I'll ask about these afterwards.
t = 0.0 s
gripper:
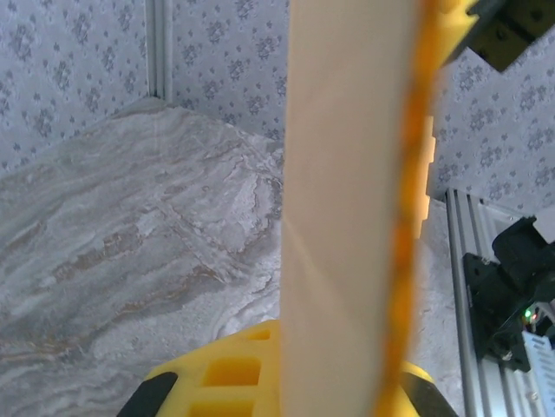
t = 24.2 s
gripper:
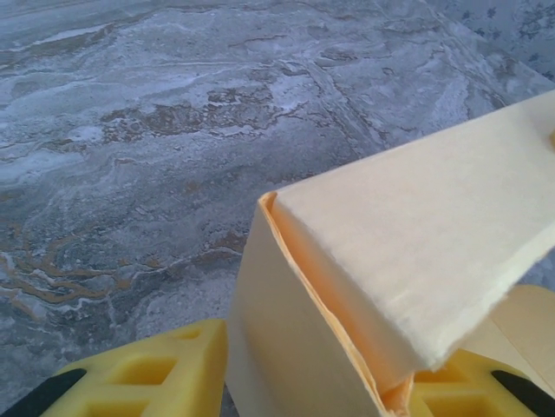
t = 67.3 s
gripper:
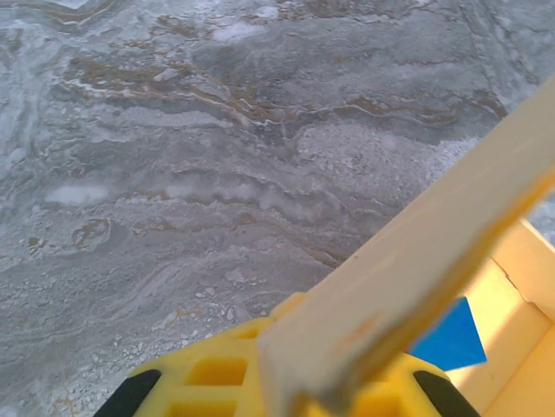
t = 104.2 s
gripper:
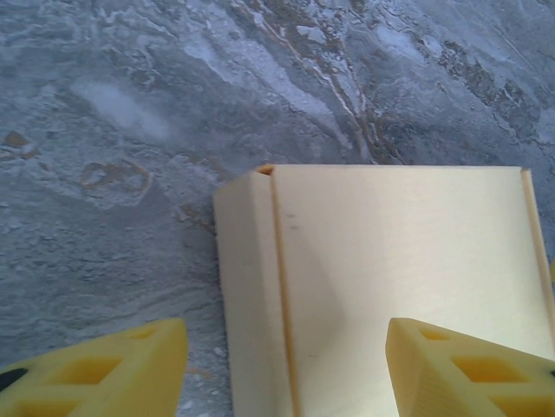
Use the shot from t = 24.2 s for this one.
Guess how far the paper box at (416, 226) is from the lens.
roughly 6.8 cm
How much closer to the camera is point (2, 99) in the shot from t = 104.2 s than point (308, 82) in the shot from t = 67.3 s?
14.0 cm
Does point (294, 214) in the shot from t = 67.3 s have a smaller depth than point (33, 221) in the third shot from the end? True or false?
false
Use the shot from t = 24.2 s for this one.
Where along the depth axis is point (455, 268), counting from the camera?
roughly 6.2 cm
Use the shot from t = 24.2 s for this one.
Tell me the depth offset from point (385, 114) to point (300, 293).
roughly -21.9 cm
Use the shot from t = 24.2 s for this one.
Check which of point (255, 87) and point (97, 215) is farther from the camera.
point (255, 87)
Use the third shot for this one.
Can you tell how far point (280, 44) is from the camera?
roughly 25.0 cm
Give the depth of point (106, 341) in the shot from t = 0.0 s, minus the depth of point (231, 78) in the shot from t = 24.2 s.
11.4 cm
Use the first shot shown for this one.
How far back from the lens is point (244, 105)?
roughly 81.3 cm
